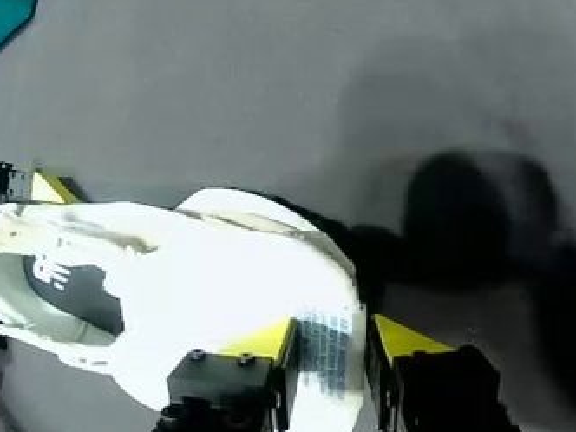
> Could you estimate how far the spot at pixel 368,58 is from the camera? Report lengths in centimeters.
approx. 16.8 cm
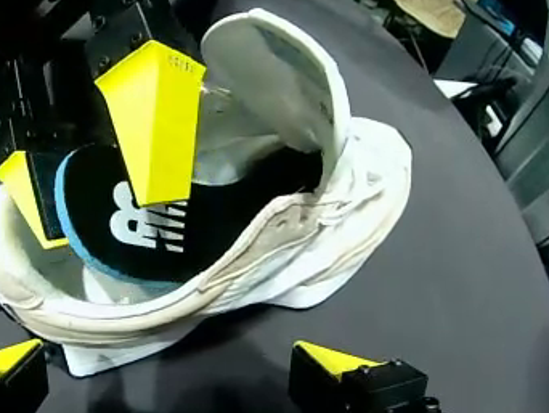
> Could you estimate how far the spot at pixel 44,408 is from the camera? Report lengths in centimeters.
approx. 14.2 cm
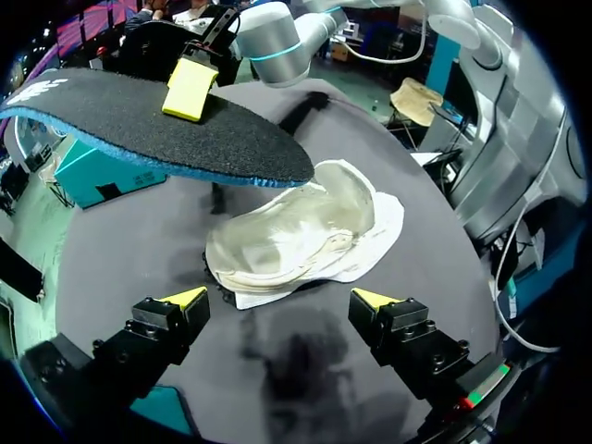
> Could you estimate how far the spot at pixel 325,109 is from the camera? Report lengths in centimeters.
approx. 54.8 cm
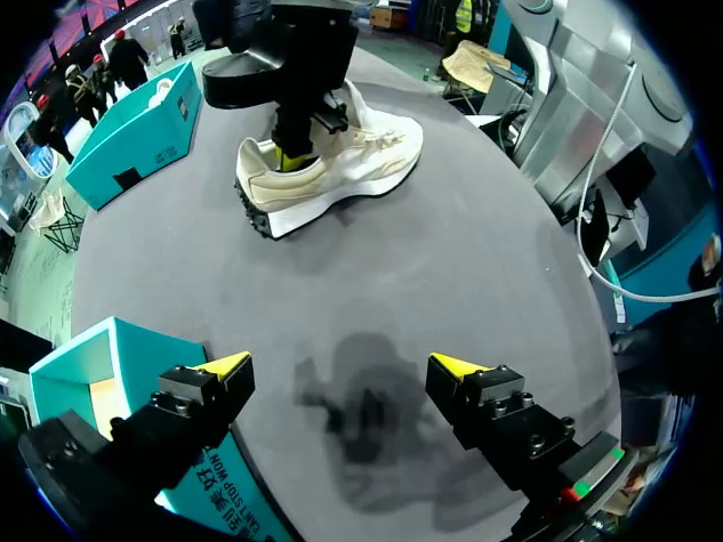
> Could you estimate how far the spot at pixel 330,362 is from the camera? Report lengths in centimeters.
approx. 23.8 cm
